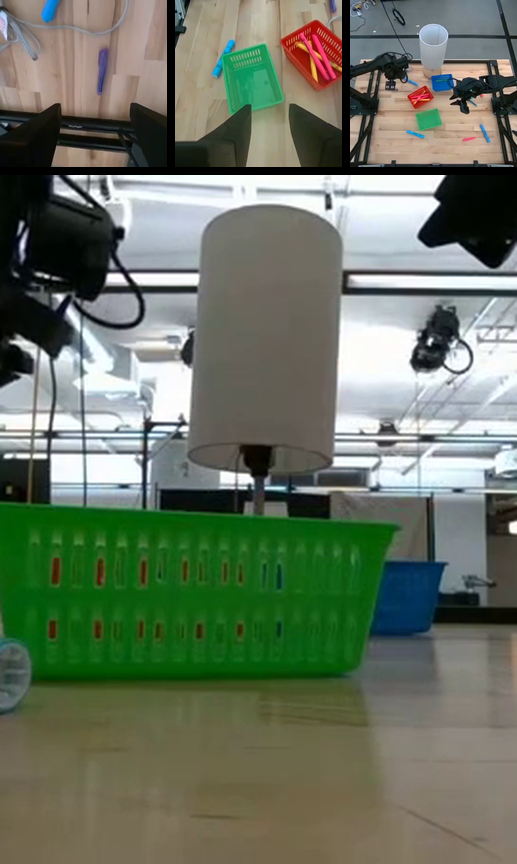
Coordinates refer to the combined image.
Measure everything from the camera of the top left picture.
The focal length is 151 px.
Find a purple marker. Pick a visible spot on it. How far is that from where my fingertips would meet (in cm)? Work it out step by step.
Where the fingertips would meet: at (97, 111), depth: about 11.0 cm
Purple marker: at (102, 70), depth: about 25.2 cm
Forward = object depth - fingertip depth = 25.2 - 11.0 = 14.2 cm
Right of the fingertips: about 2.2 cm
Down from the fingertips: about -4.4 cm
Total distance = sqrt(forward^2 + right^2 + down^2) = sqrt(14.2^2 + 2.2^2 + (-4.4)^2) = 15.0 cm
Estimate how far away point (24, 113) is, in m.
0.326
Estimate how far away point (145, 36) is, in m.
0.223
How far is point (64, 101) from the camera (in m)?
0.301
